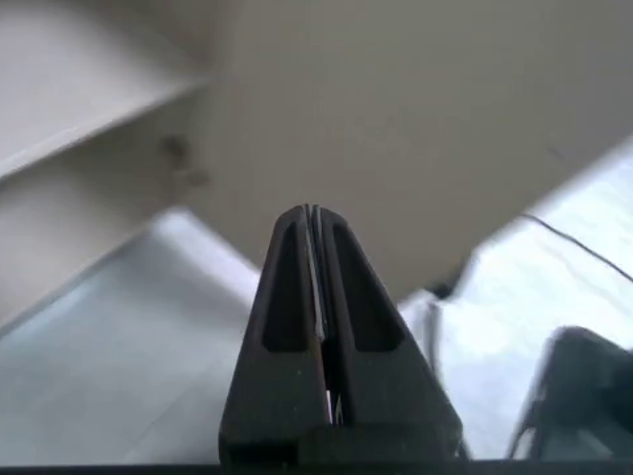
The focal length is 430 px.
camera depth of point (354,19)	422 millimetres
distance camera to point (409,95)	448 millimetres
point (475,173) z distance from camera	462 millimetres
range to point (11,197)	616 millimetres
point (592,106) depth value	376 millimetres
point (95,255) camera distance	646 millimetres
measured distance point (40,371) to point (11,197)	271 millimetres
